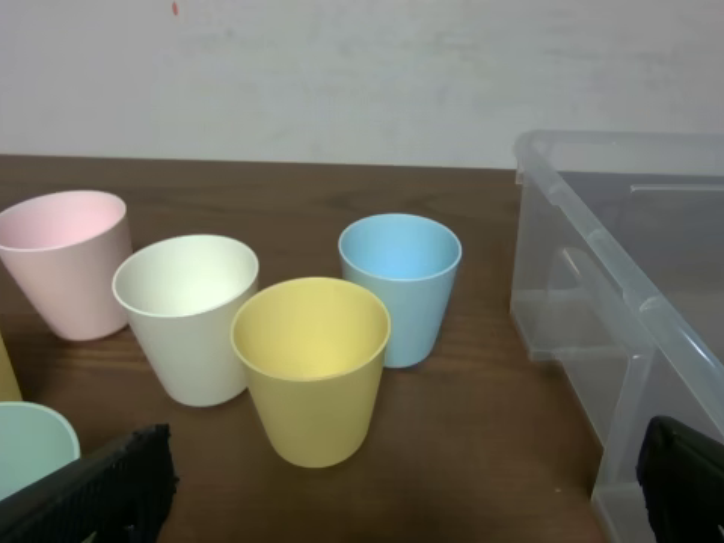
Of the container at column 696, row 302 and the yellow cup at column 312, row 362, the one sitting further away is the container.
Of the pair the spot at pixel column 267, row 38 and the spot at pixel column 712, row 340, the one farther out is the spot at pixel column 267, row 38.
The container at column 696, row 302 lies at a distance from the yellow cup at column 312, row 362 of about 12.5 inches.
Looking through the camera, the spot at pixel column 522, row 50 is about 20.6 inches away.
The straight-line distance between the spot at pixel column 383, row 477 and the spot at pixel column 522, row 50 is 18.4 inches.
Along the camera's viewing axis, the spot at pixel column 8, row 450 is 8.4 inches out.
